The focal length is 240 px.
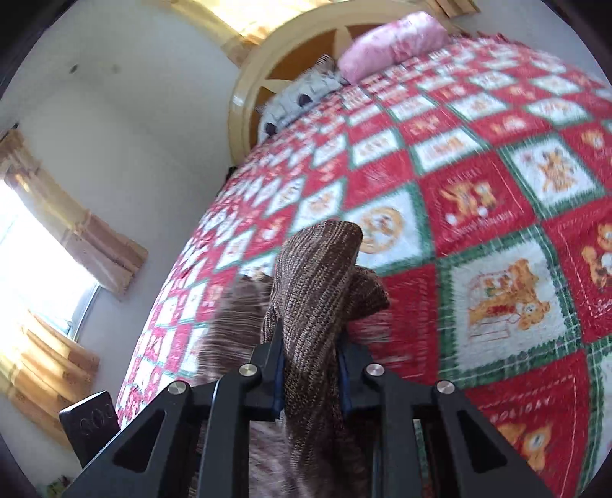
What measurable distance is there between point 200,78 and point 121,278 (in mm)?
1490

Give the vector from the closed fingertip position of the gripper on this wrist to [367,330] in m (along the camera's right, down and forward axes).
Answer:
(0.041, 0.011, 0.029)

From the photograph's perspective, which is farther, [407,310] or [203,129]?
[203,129]

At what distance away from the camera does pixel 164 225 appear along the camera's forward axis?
62.55 inches

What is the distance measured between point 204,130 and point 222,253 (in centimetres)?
162.8

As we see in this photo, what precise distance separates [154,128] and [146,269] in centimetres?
127.1

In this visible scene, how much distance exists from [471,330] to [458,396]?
0.245ft

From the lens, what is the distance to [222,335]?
0.198 m

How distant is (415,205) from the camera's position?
195 millimetres

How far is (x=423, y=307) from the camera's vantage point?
0.141 metres

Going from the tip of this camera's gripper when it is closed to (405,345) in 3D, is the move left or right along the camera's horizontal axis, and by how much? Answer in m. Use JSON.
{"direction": "right", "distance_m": 0.060}

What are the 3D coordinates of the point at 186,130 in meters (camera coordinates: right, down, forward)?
(-1.009, -1.095, 1.528)

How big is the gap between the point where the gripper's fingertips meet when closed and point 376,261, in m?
0.089

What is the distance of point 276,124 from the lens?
1125mm

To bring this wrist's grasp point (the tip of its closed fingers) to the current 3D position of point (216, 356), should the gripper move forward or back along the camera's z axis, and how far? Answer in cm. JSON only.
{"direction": "forward", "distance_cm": 5.7}

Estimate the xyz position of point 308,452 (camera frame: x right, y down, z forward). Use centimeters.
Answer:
(0.0, 6.8, 6.4)

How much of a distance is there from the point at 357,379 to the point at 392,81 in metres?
0.751

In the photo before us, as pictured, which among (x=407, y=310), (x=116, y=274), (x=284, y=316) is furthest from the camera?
(x=116, y=274)

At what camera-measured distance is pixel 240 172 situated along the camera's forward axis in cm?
105.4

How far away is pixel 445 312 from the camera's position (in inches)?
5.02

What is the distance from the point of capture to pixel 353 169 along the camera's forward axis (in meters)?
0.311

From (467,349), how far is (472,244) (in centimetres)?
7.5

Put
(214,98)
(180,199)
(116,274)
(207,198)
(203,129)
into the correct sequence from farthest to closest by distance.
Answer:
(207,198) → (180,199) → (203,129) → (214,98) → (116,274)

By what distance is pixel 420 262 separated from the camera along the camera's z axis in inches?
6.30

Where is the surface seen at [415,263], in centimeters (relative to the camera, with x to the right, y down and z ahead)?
(8.1, 0.1, 16.3)

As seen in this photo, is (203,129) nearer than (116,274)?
No

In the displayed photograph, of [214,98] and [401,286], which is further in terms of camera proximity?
[214,98]
